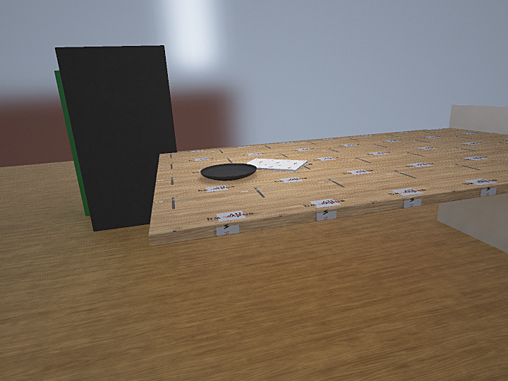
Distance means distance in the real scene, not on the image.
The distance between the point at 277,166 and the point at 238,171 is 0.154 metres.
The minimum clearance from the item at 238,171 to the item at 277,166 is 0.016 metres.
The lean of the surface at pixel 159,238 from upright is 0°.
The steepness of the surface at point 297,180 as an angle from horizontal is 0°.
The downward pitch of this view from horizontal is 17°.
